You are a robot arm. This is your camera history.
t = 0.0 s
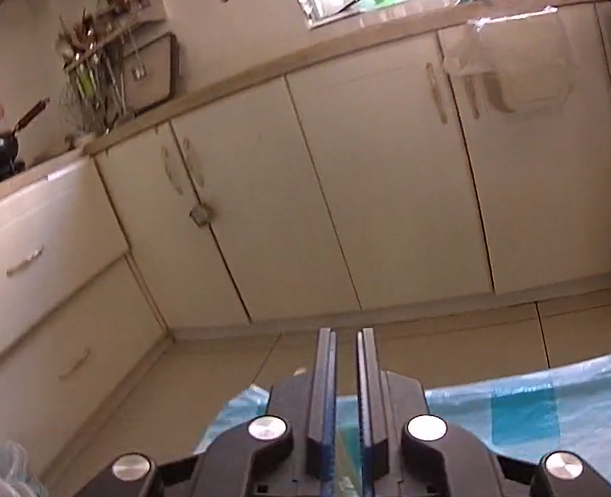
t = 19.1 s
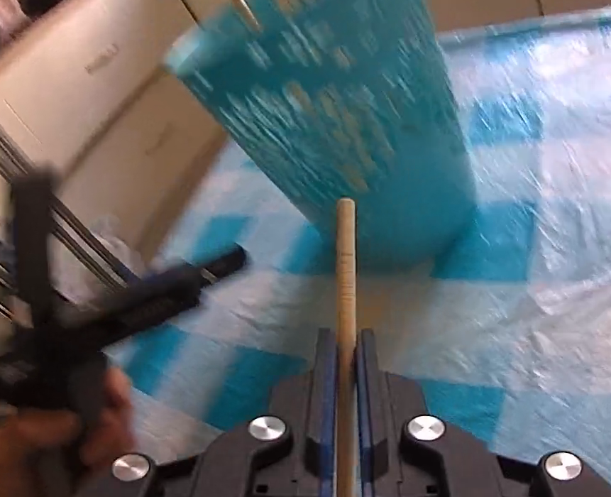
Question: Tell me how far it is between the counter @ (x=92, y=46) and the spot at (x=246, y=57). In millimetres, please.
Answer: 1214

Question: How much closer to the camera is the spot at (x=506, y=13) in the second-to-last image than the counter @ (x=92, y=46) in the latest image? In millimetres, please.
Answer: 312

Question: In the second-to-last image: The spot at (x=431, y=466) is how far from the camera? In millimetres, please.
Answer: 71

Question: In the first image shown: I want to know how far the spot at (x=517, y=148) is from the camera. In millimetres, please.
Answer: 871

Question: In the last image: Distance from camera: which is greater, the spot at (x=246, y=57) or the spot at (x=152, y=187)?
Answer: spot at (x=152, y=187)

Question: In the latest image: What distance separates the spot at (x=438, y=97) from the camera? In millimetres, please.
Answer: 189

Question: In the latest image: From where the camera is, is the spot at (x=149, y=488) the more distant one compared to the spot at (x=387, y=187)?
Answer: No

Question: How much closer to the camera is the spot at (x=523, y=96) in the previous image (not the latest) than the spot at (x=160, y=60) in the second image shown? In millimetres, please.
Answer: 550

